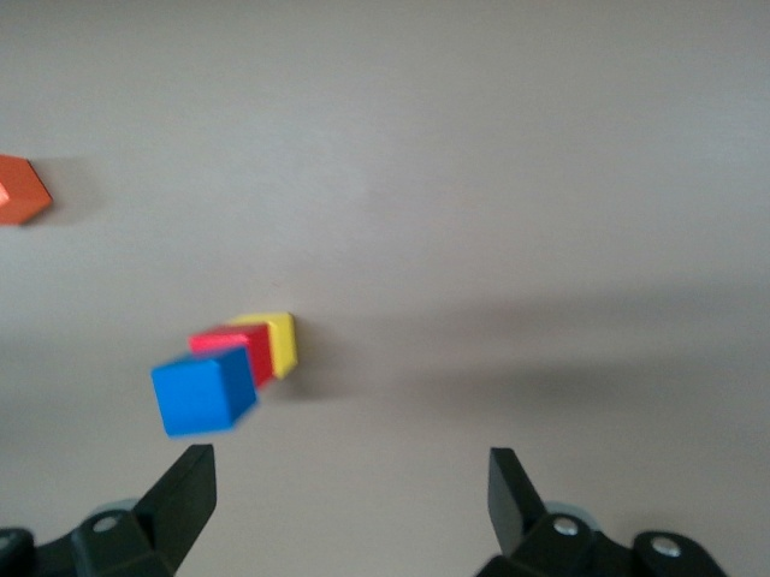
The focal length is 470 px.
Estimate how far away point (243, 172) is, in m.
0.441
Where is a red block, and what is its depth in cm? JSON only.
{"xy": [253, 337], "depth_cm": 35.9}
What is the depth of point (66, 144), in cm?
45.7
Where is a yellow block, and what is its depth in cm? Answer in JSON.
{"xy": [279, 323], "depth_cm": 41.8}
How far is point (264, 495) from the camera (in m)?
0.481
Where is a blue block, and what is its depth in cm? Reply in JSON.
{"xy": [205, 391], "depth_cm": 30.2}
